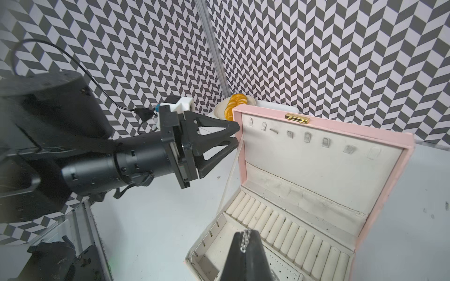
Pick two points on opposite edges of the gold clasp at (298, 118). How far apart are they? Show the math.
Real span ≈ 3.1 cm
Edge pixels: (285, 115), (308, 121)
Span in the image = √((308 - 285)² + (121 - 115)²) = 24 px
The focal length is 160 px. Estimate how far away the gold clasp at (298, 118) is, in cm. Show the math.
Depth = focal length × real span / span in the image = 160 × 3.1 / 24 = 20.7 cm
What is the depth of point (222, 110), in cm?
75.6
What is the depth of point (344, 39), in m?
0.40
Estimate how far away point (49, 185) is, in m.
0.16
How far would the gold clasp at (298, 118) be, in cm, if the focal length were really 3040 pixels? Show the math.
Depth = focal length × real span / span in the image = 3040 × 3.1 / 24 = 392.7 cm
